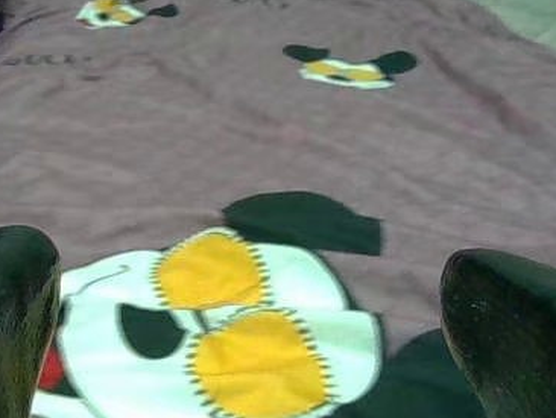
1. Give the depth of the surface at [125, 225] relative to the camera.
0.395 meters
2. Give an estimate of the distance between the surface at [555, 321] and the surface at [230, 111].
0.496 meters
3. In three-dimensional space, how far apart are the surface at [242, 240] and the surface at [236, 117]?
0.190 meters
4. For the surface at [242, 240] and the surface at [555, 321], whose distance to the camera is larger?
the surface at [242, 240]
5. At what distance from the camera does the surface at [494, 318] appear?
0.088 meters
